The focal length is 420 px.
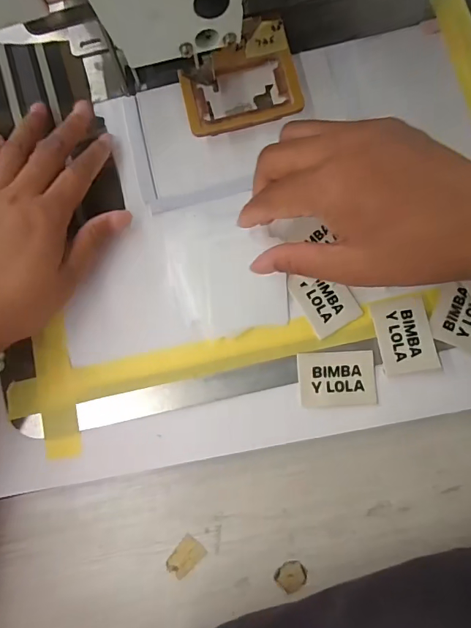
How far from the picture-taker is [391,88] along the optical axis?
1.019 ft

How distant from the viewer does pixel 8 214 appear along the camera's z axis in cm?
26.3

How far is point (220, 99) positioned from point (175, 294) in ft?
0.51

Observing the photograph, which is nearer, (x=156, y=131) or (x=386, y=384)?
(x=386, y=384)

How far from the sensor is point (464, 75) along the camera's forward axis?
0.30 metres

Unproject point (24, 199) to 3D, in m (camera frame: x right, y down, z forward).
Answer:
(-0.136, -0.074, 0.271)

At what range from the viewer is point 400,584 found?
0.661ft

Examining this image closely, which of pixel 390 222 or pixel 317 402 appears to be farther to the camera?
pixel 317 402

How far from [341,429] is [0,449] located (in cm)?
22.7

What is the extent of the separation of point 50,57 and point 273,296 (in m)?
0.26

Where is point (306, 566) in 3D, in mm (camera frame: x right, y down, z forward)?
(46, 164, 273)

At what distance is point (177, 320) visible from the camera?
28.7 centimetres

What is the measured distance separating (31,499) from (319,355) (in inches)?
8.68

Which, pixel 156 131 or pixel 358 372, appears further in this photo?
pixel 156 131

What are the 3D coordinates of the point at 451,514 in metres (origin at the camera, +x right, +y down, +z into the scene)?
(0.141, 0.131, 0.275)

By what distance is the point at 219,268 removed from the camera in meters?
0.29

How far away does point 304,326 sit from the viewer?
0.28 meters

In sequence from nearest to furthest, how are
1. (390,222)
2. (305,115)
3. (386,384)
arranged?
(390,222) → (386,384) → (305,115)

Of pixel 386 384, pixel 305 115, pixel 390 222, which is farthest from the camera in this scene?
pixel 305 115

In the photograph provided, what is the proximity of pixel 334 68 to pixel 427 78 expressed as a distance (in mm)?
68

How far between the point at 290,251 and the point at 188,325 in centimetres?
9.0

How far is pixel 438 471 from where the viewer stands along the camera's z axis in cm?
27.8

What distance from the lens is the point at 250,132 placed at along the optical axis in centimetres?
31.3
